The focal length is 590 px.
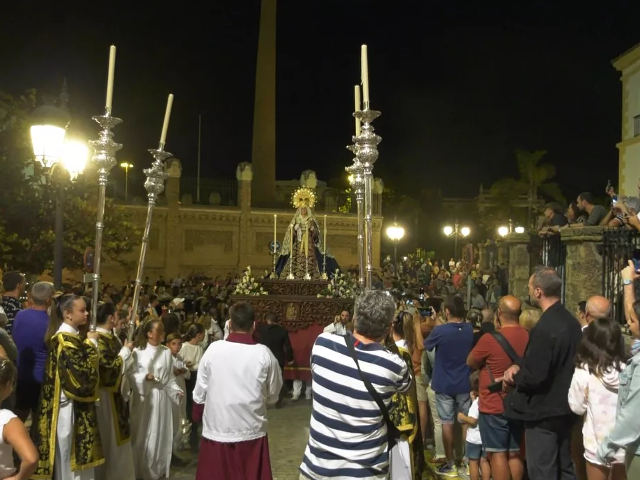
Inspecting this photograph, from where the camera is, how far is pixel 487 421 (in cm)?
493

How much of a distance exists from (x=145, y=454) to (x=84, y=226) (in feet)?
39.6

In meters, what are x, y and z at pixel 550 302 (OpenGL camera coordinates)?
(1.71, -0.47, -4.49)

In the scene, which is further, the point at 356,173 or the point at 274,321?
the point at 274,321

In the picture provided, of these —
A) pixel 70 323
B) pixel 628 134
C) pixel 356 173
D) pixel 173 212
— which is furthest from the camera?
pixel 173 212

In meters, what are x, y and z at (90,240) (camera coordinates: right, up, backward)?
(-6.45, -0.02, -16.41)

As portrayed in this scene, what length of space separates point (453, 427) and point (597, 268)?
3531 millimetres

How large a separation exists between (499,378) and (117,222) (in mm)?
15590

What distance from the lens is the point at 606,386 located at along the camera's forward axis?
4015 mm

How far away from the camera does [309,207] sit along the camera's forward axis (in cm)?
1255

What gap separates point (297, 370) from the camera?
970 centimetres

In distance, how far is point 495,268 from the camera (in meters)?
13.5

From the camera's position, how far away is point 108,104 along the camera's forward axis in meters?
4.93

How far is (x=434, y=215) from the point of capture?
48.6 meters

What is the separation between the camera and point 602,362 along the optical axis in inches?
159

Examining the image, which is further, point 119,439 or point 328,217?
point 328,217

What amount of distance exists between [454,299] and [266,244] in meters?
24.4

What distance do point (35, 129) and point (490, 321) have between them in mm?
5820

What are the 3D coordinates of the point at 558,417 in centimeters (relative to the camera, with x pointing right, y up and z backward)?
(172, -128, -437)

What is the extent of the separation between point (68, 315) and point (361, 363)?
2466mm

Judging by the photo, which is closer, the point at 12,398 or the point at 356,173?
the point at 12,398

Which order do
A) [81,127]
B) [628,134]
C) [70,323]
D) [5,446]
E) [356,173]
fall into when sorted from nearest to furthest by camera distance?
[5,446], [70,323], [356,173], [81,127], [628,134]

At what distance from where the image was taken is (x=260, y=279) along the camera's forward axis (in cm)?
1166
